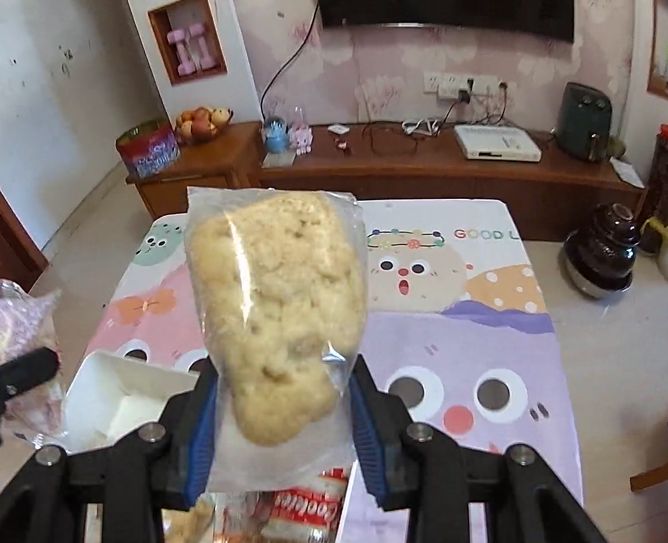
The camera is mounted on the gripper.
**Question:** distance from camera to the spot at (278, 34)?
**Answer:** Approximately 1.24 meters.

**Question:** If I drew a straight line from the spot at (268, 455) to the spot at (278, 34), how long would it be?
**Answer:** Approximately 1.56 meters.

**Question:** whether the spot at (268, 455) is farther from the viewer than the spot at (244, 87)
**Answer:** No.

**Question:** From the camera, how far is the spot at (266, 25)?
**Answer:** Approximately 1.21 meters.

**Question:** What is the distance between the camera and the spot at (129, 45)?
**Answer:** Approximately 2.18 meters.

